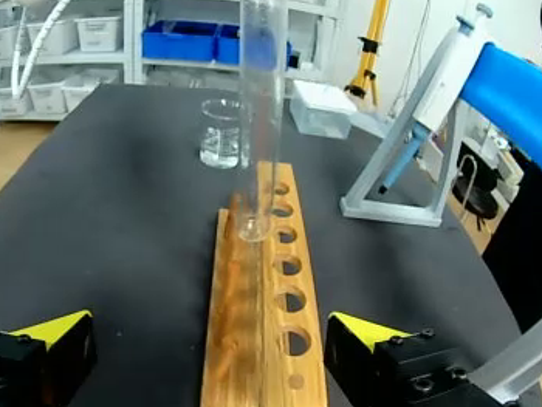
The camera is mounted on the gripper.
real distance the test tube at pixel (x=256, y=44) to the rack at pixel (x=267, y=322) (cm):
15.0
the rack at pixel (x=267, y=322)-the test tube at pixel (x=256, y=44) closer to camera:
test tube
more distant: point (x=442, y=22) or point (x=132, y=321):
point (x=442, y=22)
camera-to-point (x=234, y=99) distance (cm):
68.3
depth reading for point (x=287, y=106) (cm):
70.7
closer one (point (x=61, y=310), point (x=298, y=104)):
point (x=61, y=310)
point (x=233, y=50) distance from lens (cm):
164.4
